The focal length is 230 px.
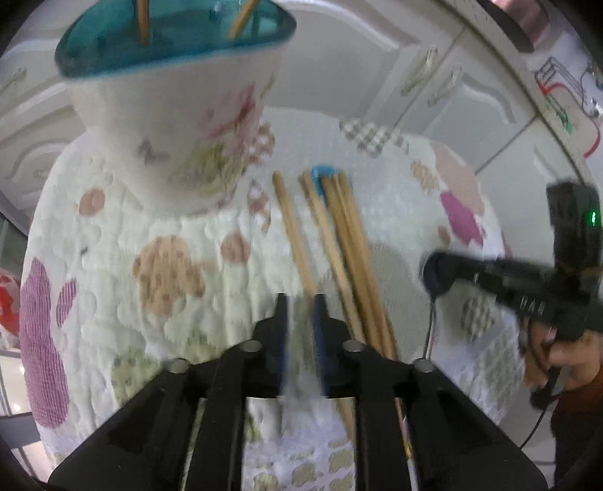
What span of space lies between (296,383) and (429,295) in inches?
5.15

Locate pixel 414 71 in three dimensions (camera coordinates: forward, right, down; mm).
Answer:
(266, 183, -279)

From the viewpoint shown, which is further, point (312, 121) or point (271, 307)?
point (312, 121)

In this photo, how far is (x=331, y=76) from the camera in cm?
27.3

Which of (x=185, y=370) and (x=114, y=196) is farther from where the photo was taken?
(x=114, y=196)

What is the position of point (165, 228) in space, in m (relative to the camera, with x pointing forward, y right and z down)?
(0.136, -0.090, -0.011)

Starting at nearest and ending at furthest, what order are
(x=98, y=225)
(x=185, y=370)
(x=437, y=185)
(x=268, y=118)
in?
(x=185, y=370) → (x=98, y=225) → (x=268, y=118) → (x=437, y=185)

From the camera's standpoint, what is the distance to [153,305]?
115 mm

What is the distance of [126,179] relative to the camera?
102mm

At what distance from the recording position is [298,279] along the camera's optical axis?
14.9 centimetres

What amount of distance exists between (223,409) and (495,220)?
0.412 m

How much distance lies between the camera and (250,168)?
174 mm

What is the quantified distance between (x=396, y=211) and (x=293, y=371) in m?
0.161

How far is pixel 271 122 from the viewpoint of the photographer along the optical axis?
0.658 ft

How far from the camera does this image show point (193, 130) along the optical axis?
3.05 inches

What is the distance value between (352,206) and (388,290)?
71mm

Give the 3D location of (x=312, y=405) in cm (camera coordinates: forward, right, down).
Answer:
(11.7, 0.7, 9.6)

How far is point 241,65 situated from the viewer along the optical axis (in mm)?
62

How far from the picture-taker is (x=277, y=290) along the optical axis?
14.2 centimetres

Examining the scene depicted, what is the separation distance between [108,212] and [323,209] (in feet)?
0.540

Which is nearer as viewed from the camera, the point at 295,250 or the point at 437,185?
the point at 295,250

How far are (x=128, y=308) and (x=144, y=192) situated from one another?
0.230 feet

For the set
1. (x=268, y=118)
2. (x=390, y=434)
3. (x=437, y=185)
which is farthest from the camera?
(x=437, y=185)
